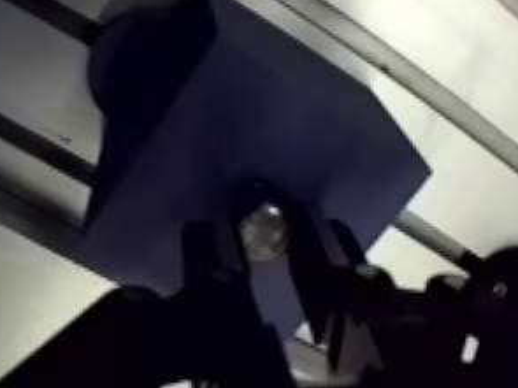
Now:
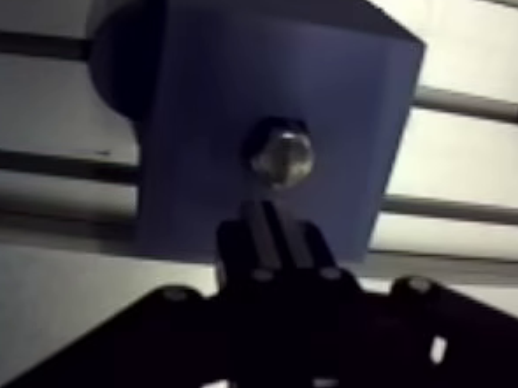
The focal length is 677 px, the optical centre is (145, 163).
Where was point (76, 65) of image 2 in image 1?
[77, 45]
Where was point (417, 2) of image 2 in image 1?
[420, 120]
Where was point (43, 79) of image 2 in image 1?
[36, 43]
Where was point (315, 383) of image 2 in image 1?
on the gripper
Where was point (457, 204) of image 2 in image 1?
hidden
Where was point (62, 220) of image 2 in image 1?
out of view
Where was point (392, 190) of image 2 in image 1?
hidden
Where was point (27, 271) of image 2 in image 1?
out of view
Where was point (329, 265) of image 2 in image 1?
on the gripper
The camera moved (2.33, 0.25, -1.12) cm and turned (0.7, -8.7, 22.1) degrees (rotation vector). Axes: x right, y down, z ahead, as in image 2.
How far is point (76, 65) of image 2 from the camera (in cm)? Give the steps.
Match in image 1: (77, 45)
Lens distortion: small
With the camera's turn undone = (77, 45) rotated by (-0.7, 8.7, -22.1) degrees = (140, 69)
Shift in x = 140 - 76 = 64 px
Pixels from centre = 140 - 145 = -5 px
Depth = (focal length × move right - pixels from centre × move ahead) / shift = (677 × 2.33 - (-5) × (-1.12)) / 64 = (1577.41 - 5.6) / 64 = 1571.81 / 64 = 24.6 cm
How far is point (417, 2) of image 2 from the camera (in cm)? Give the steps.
Match in image 1: (420, 120)
Lens distortion: too large to triangulate
Depth by eye ≈ 24.1 cm
